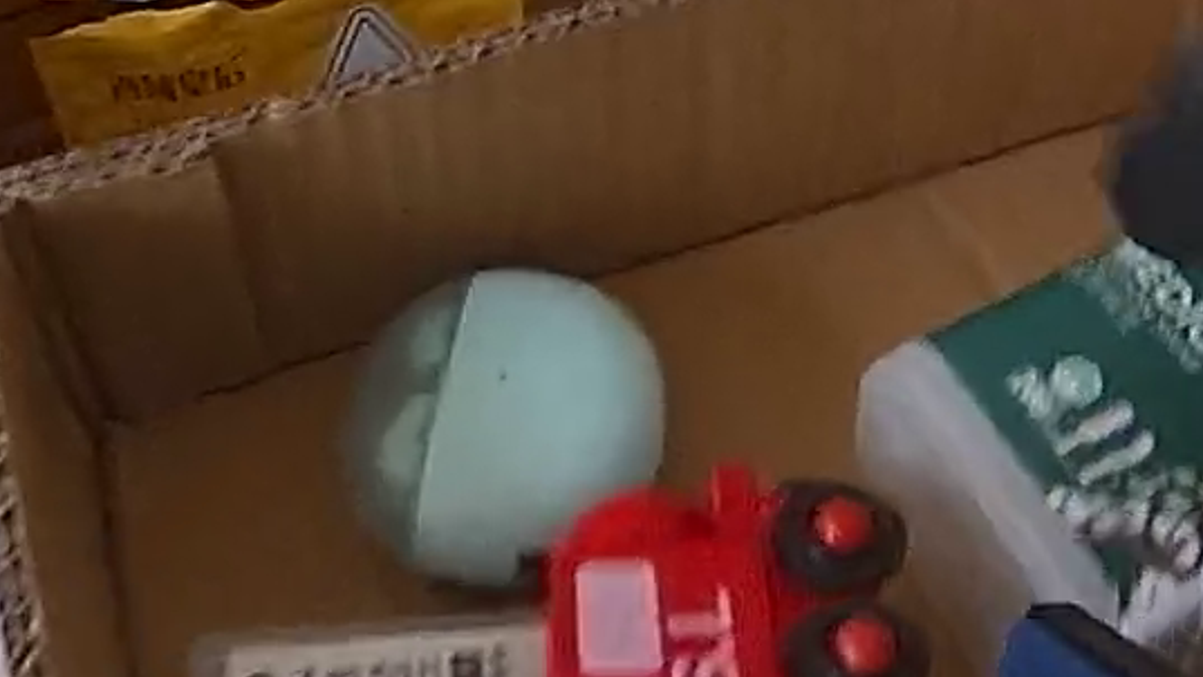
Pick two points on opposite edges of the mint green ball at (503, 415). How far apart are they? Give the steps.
True size ≈ 5.5 cm
Opposite edges: (368, 529), (627, 312)
Size in pixels = √((627 − 368)² + (529 − 312)²) = 338 px
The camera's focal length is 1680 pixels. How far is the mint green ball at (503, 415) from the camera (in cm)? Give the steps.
Depth = focal length × true size / size in pixels = 1680 × 5.5 / 338 = 27.3 cm
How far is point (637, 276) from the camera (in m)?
0.307
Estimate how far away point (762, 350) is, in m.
0.295
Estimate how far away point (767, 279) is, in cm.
30.6
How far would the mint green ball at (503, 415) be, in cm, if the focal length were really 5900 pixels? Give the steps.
Depth = focal length × true size / size in pixels = 5900 × 5.5 / 338 = 96.0 cm
